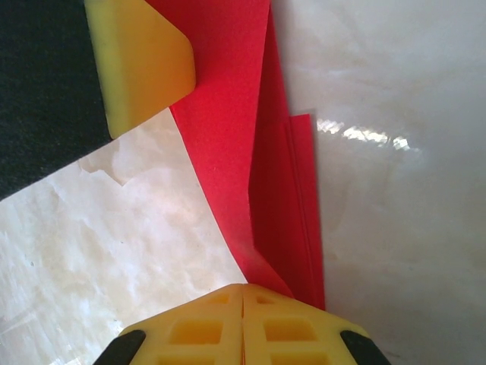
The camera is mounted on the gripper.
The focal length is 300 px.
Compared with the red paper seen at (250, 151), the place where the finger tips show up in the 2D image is lower.
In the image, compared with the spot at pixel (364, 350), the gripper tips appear higher.
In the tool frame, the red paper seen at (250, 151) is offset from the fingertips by 0.2 centimeters to the right, 4.4 centimeters up and 1.3 centimeters forward.
